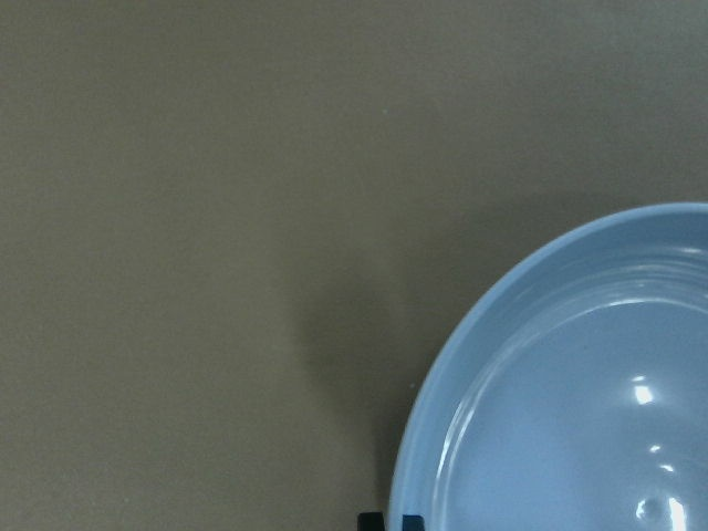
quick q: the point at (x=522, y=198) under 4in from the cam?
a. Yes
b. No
b
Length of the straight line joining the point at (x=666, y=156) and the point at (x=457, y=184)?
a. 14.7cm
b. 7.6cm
b
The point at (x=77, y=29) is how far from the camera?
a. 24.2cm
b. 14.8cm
b
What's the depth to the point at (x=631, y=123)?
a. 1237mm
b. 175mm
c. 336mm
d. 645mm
b
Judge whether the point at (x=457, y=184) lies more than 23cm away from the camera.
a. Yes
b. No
b
